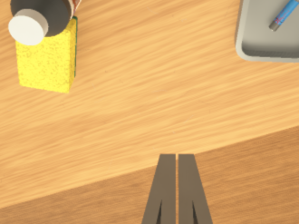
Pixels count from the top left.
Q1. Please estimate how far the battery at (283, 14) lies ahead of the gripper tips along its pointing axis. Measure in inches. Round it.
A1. approximately 11in

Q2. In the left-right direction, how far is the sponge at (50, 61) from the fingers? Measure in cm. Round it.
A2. left: 15cm

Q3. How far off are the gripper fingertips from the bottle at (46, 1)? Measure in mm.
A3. approximately 258mm

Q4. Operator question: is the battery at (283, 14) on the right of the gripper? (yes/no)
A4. yes

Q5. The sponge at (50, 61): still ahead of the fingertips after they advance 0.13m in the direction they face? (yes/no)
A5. yes

